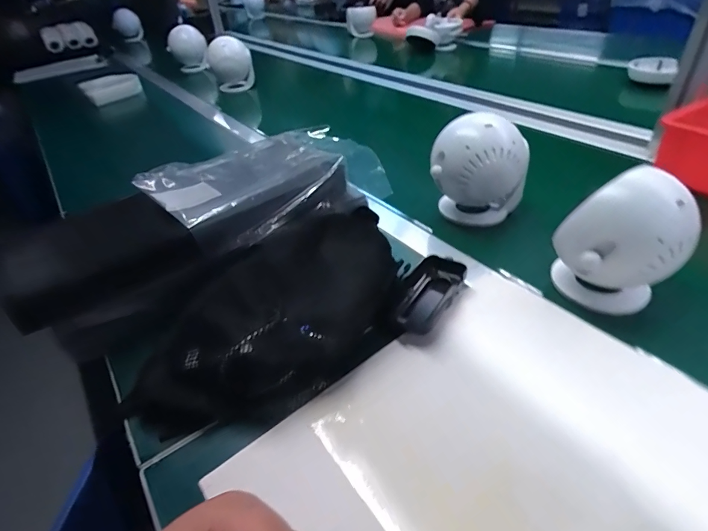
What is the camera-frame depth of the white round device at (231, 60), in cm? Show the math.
Opposite edges: (231, 36), (231, 93)
True size across the line of sight ≈ 15.4 cm
Size in pixels = 93 − 36 = 57 px
Focal length ≈ 410 px
Distance = focal length × true size / size in pixels = 410 × 15.4 / 57 = 110.8 cm
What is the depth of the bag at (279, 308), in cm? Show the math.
Opposite edges: (377, 217), (160, 434)
True size across the line of sight ≈ 29.2 cm
Size in pixels = √((377 − 160)² + (434 − 217)²) = 307 px
Distance = focal length × true size / size in pixels = 410 × 29.2 / 307 = 39.0 cm
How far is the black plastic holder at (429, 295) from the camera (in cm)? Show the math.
Opposite edges: (453, 259), (399, 328)
True size across the line of sight ≈ 9.2 cm
Size in pixels = √((453 − 399)² + (328 − 259)²) = 88 px
Distance = focal length × true size / size in pixels = 410 × 9.2 / 88 = 42.9 cm
